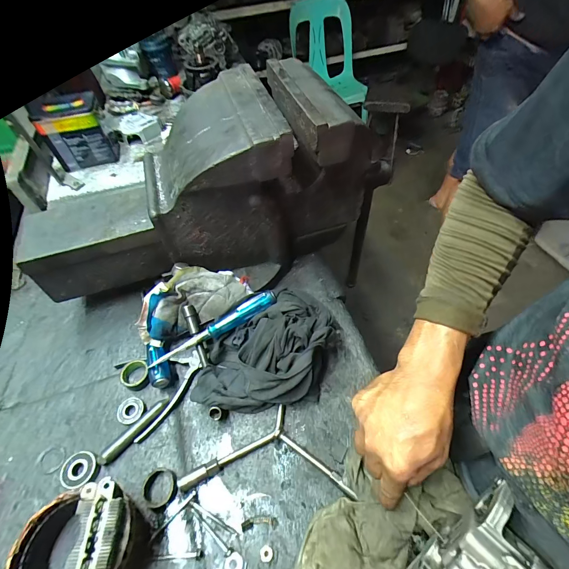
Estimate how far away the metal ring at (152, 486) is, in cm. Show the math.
Opposite edges: (160, 468), (160, 509)
Physical span ~ 4.9 cm
Span in the image = 509 - 468 = 41 px
Focal length ~ 320 px
Depth = focal length * physical span / span in the image = 320 * 4.9 / 41 = 38.2 cm
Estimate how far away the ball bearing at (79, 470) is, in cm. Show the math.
Opposite edges: (60, 470), (99, 470)
Physical span ~ 4.8 cm
Span in the image = 99 - 60 = 39 px
Depth = focal length * physical span / span in the image = 320 * 4.8 / 39 = 39.4 cm
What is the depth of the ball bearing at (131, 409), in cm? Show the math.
Opposite edges: (118, 422), (142, 400)
Physical span ~ 4.5 cm
Span in the image = sqrt((142 - 118)**2 + (422 - 400)**2) = 33 px
Depth = focal length * physical span / span in the image = 320 * 4.5 / 33 = 43.6 cm
